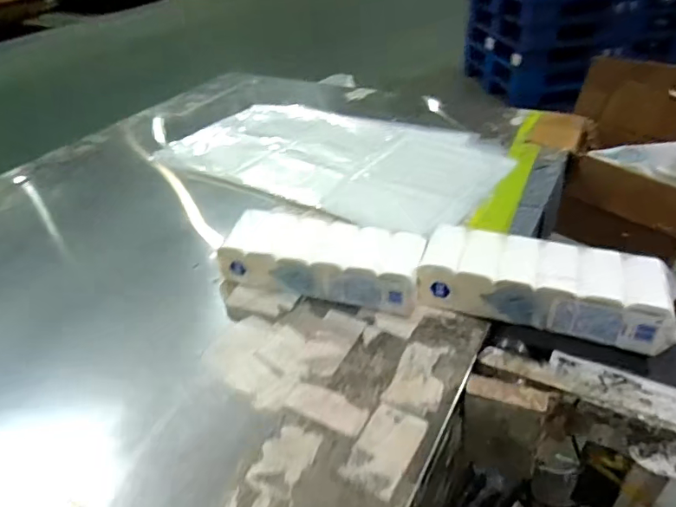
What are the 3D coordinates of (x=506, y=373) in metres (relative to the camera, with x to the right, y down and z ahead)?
(0.256, 0.183, 0.744)

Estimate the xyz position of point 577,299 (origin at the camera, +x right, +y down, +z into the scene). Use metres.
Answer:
(0.363, 0.070, 0.745)

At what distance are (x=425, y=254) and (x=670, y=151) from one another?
93.8cm

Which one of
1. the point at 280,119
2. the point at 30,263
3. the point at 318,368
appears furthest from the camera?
the point at 280,119

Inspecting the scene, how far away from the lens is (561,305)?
76.2cm

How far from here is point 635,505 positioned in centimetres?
79.8

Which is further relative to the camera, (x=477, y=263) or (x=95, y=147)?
(x=95, y=147)

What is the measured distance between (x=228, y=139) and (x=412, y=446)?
114.3 cm

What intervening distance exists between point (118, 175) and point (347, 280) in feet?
3.316

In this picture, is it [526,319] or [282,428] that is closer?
[282,428]

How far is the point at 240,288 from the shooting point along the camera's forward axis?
37.72 inches

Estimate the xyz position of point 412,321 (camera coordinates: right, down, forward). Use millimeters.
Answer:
(129, 118, 848)

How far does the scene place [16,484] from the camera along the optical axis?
64.6 centimetres

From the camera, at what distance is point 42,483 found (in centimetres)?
64.4

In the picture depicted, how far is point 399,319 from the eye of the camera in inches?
33.52

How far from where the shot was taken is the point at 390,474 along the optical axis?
0.628 m

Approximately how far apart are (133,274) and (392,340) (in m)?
0.770

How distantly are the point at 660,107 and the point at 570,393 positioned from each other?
1052 mm

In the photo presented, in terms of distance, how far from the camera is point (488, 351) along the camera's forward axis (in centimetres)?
78.2

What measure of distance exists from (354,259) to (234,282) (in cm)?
24.7

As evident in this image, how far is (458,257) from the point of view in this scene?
0.862 metres

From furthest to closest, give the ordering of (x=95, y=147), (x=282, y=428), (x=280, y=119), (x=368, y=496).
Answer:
(x=280, y=119) → (x=95, y=147) → (x=282, y=428) → (x=368, y=496)
